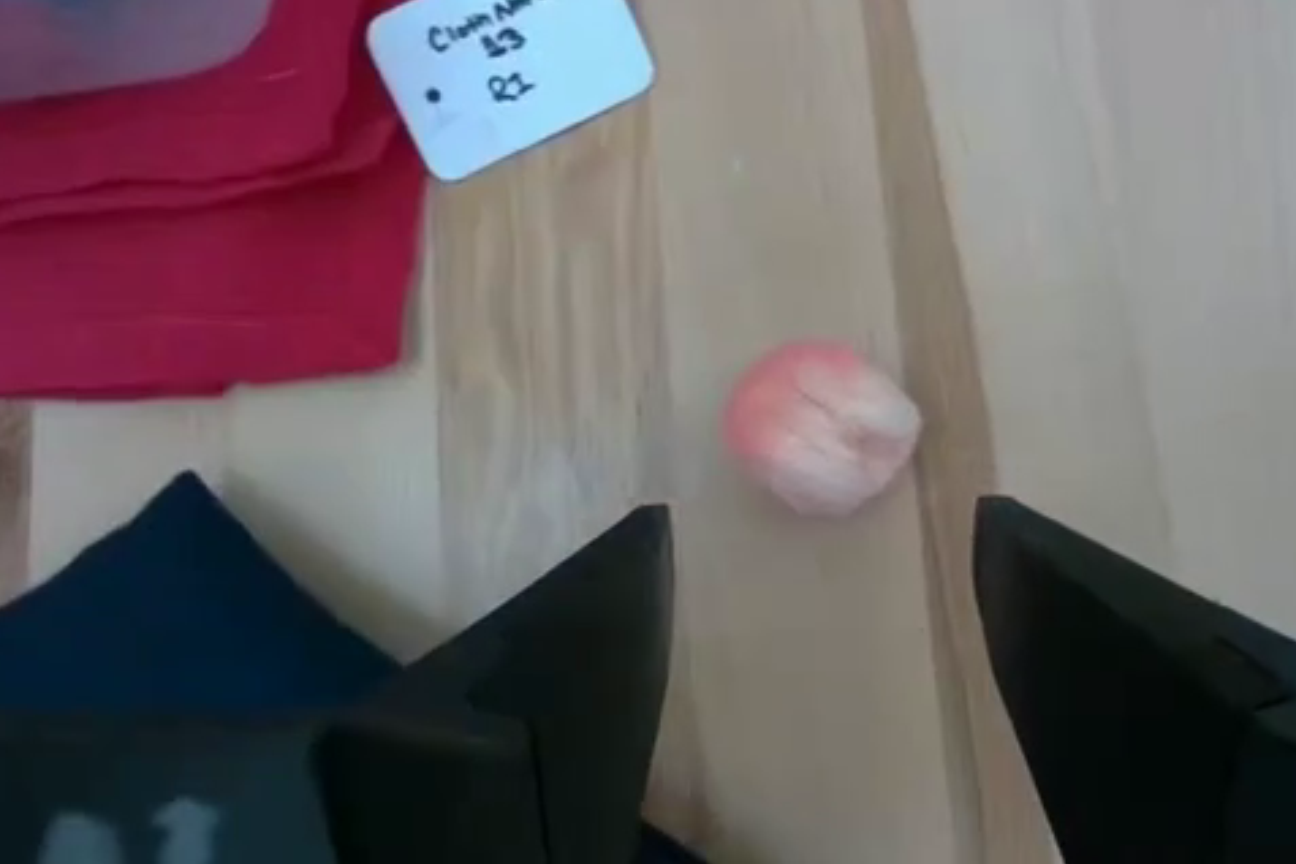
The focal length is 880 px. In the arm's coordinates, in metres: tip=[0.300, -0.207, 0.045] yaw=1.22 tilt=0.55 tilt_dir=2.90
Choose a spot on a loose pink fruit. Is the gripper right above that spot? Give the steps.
Loose pink fruit: at (821, 422)
Where the gripper would land: (811, 547)
Offset right in the image ≈ 0.001 m
Offset up in the image ≈ 0.020 m
Image right, in the arm's axes = (cos(yaw), sin(yaw)) = (cos(1.22), sin(1.22)) = (0.344, 0.939)
Image up, in the arm's axes = (-sin(yaw), cos(yaw)) = (-0.939, 0.344)
Move = offset right * image right + offset up * image up = 0.001 * (0.344, 0.939) + 0.020 * (-0.939, 0.344) = (-0.018, 0.008) m
Target = tip + move = (0.300, -0.207) + (-0.018, 0.008) = (0.282, -0.199) m
Distance to move = sqrt((-0.018)^2 + 0.008^2) = 0.01970 m
Lined up (within 0.02 m)? 0.01970 < 0.02, so yes
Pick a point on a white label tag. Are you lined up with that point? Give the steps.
White label tag: at (512, 47)
Where the gripper would land: (811, 547)
Offset right in the image ≈ -0.059 m
Offset up in the image ≈ 0.099 m
Image right, in the arm's axes = (cos(yaw), sin(yaw)) = (cos(1.22), sin(1.22)) = (0.344, 0.939)
Image up, in the arm's axes = (-sin(yaw), cos(yaw)) = (-0.939, 0.344)
Move = offset right * image right + offset up * image up = -0.059 * (0.344, 0.939) + 0.099 * (-0.939, 0.344) = (-0.113, -0.021) m
Target = tip + move = (0.300, -0.207) + (-0.113, -0.021) = (0.187, -0.228) m
Distance to move = sqrt((-0.113)^2 + (-0.021)^2) = 0.115 m
Lined up (within 0.02 m)? 0.115 >= 0.02, so no
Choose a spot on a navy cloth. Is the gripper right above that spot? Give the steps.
Navy cloth: at (145, 609)
Where the gripper would land: (811, 547)
Offset right in the image ≈ -0.121 m
Offset up in the image ≈ -0.011 m
Image right, in the arm's axes = (cos(yaw), sin(yaw)) = (cos(1.22), sin(1.22)) = (0.344, 0.939)
Image up, in the arm's axes = (-sin(yaw), cos(yaw)) = (-0.939, 0.344)
Move = offset right * image right + offset up * image up = -0.121 * (0.344, 0.939) + (-0.011) * (-0.939, 0.344) = (-0.031, -0.117) m
Target = tip + move = (0.300, -0.207) + (-0.031, -0.117) = (0.269, -0.324) m
Distance to move = sqrt((-0.031)^2 + (-0.117)^2) = 0.121 m
Lined up (within 0.02 m)? 0.121 >= 0.02, so no
